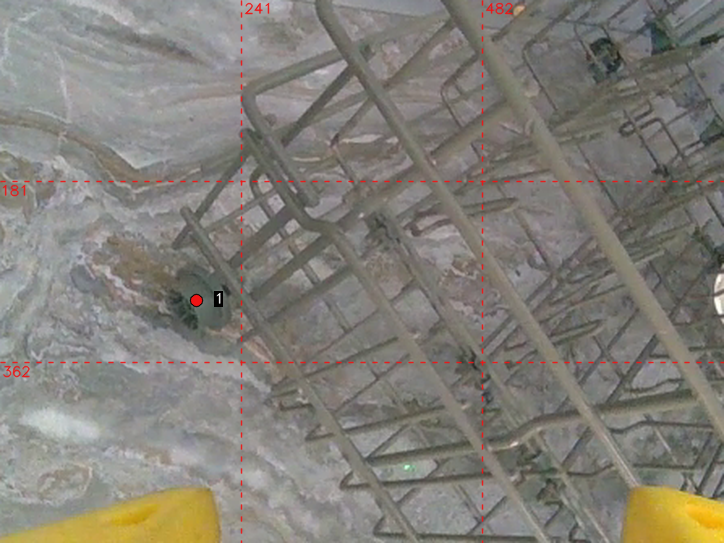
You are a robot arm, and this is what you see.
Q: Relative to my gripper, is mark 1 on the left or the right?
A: left
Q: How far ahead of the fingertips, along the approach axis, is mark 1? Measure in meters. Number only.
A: 0.203
